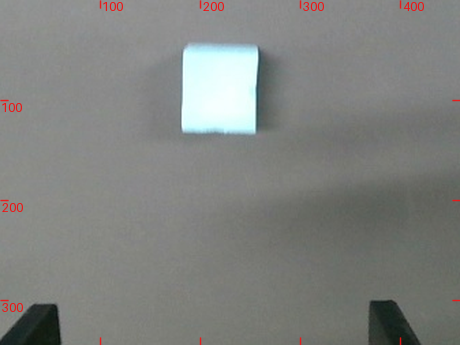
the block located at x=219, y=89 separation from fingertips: 0.268 m.
